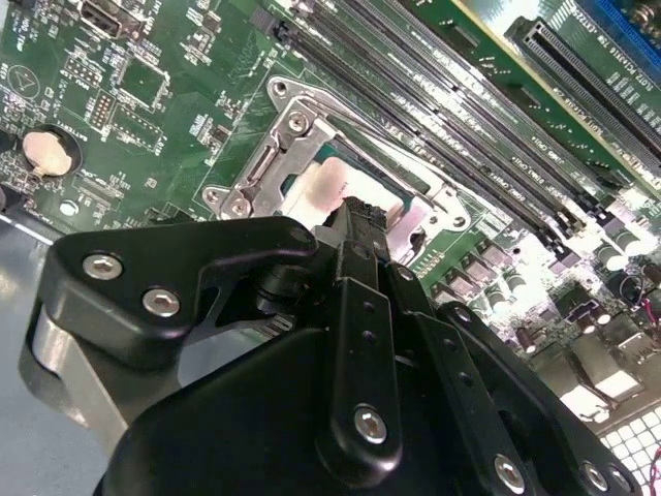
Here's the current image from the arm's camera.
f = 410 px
nearer item, the spot at pixel x=87, y=299 vs the chip seen at x=318, y=190: the spot at pixel x=87, y=299
viewer distance to the spot at pixel x=148, y=251: 8 cm
spatial distance the spot at pixel x=68, y=42 to the chip seen at x=318, y=190: 11 cm
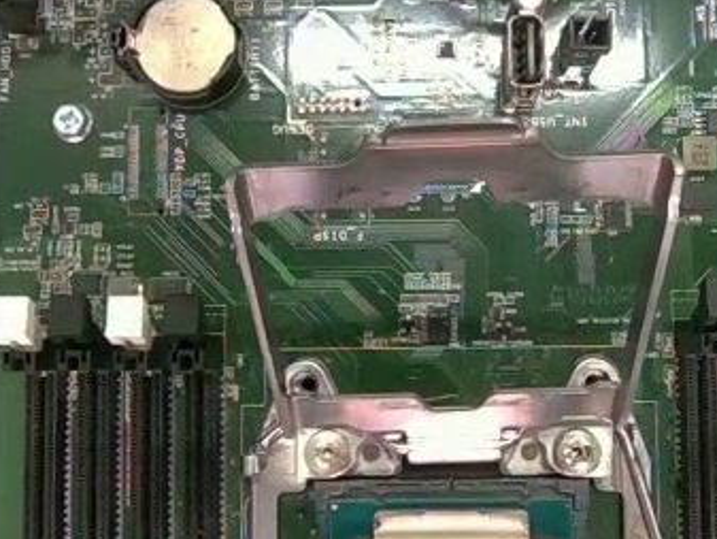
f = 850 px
viewer distance to the coin battery seen at x=179, y=50: 17 cm
spatial distance the coin battery seen at x=179, y=50 to the spot at pixel x=490, y=463: 10 cm
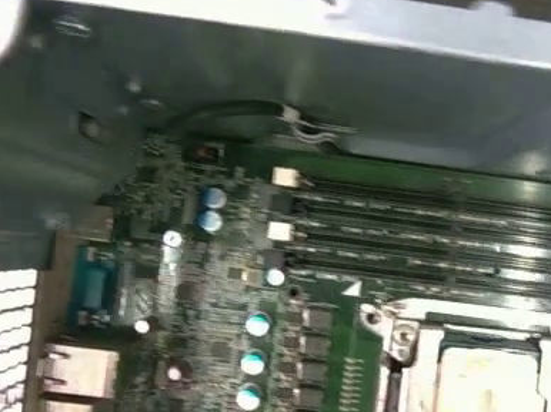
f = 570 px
viewer distance to the spot at pixel x=339, y=171: 23 cm
spatial distance the spot at pixel x=204, y=113 to the silver cpu cover seen at x=487, y=318: 14 cm
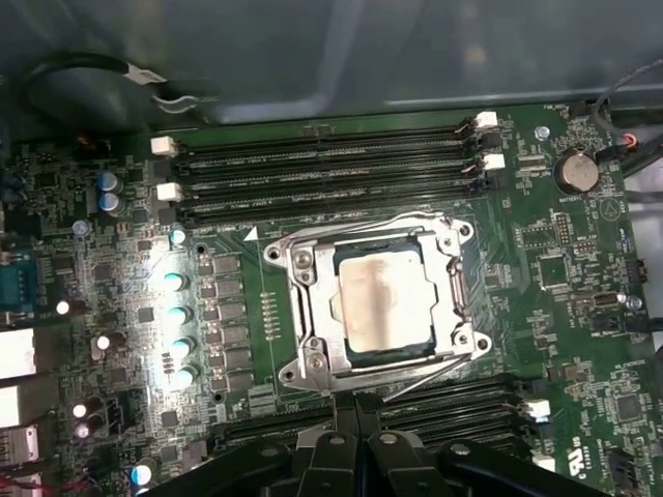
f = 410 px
viewer distance to the spot at pixel x=242, y=176: 19 cm
spatial distance the green motherboard seen at x=579, y=342 to the spot at pixel x=242, y=176: 19 cm
